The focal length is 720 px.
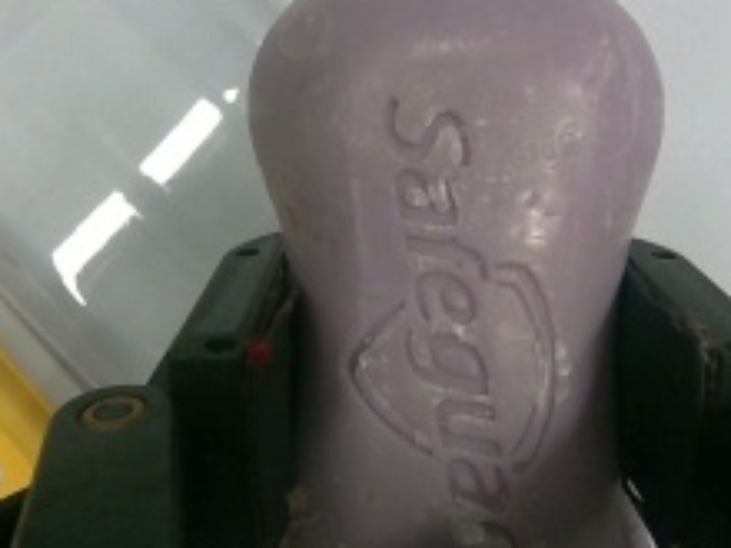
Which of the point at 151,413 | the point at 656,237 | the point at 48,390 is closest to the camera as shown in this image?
the point at 151,413

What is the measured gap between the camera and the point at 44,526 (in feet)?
0.182

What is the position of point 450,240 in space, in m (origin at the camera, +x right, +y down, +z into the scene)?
(0.008, -0.003, 0.071)

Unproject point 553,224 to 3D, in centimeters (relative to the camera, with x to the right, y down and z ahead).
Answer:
(1.9, -0.5, 7.2)

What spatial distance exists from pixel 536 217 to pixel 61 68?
0.507ft

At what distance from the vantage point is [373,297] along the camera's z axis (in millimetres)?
73

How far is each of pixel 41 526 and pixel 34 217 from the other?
143 mm

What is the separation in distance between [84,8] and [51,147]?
0.037 m

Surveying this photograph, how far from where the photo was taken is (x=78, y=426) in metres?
0.067

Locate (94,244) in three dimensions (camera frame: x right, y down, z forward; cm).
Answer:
(-6.8, -0.8, 18.1)

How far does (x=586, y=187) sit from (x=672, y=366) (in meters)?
0.021

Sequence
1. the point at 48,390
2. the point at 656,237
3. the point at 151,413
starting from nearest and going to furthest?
1. the point at 151,413
2. the point at 48,390
3. the point at 656,237

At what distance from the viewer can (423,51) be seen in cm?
6.9

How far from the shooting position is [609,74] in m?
0.073

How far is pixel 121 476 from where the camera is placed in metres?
0.061

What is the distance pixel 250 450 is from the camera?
71mm

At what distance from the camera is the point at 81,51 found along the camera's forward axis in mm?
184

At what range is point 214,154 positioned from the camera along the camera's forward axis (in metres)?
0.181

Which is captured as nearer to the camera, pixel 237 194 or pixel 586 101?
pixel 586 101

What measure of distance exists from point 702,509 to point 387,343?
36 millimetres

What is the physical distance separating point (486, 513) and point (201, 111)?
13.8 centimetres

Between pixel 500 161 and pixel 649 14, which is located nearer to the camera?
pixel 500 161

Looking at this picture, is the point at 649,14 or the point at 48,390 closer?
the point at 48,390
